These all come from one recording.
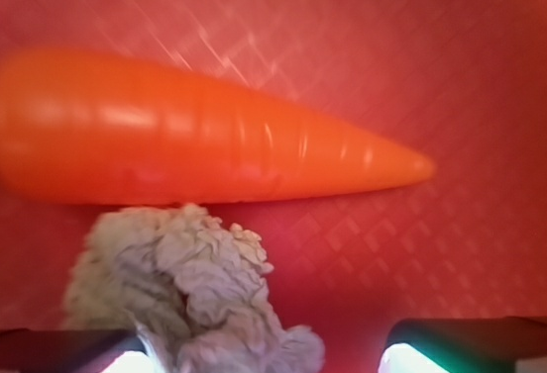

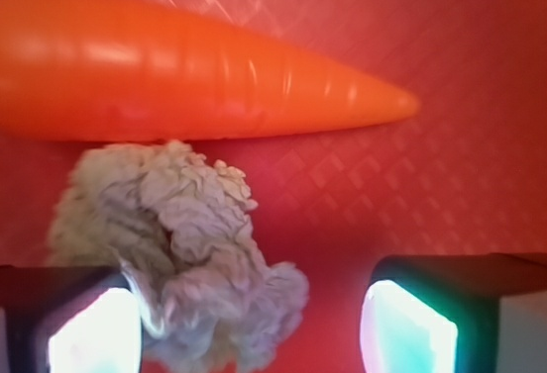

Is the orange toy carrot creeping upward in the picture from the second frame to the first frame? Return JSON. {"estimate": "no"}
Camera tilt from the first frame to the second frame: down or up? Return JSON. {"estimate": "down"}
